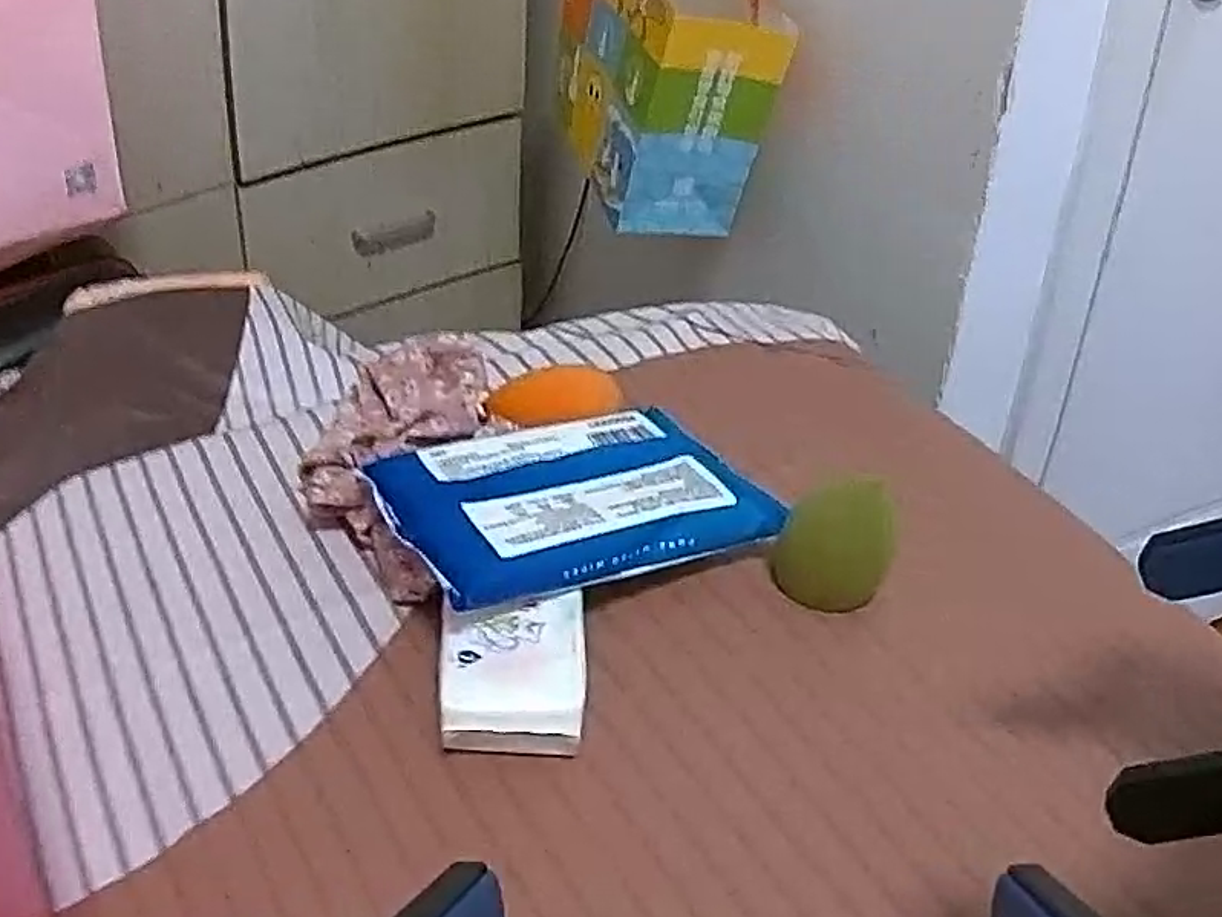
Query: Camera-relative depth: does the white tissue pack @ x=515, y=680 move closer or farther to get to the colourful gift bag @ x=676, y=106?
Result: farther
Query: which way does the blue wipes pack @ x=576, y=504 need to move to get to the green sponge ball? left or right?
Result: right
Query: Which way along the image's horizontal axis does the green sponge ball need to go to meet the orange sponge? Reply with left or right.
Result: left
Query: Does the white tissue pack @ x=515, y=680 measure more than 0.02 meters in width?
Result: Yes.
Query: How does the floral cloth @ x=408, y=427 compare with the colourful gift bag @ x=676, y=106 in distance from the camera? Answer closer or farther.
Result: closer
